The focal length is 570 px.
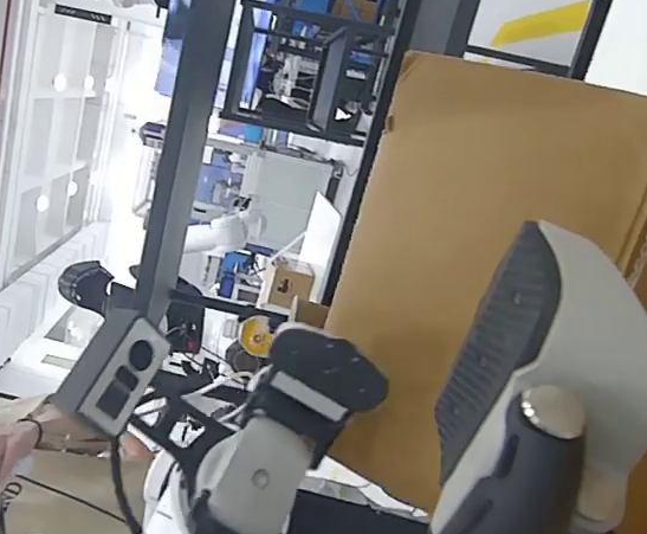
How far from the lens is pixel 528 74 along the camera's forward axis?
0.866 feet

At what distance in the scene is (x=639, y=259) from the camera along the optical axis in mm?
257

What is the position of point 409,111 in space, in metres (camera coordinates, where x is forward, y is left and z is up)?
(0.297, -0.045, 0.077)

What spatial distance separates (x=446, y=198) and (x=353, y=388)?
0.104 metres

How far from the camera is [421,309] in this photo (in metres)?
0.312

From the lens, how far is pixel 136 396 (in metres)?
0.321

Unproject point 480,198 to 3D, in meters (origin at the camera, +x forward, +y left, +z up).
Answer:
(0.286, -0.075, 0.030)

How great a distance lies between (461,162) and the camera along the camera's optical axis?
0.288 meters

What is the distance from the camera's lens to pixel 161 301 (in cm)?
93.6

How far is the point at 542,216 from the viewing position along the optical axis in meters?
0.273

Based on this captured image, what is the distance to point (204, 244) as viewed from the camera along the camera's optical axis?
64.54 inches

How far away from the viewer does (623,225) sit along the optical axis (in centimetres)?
25.7

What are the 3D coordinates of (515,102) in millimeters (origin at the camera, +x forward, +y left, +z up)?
(269, -88, 73)
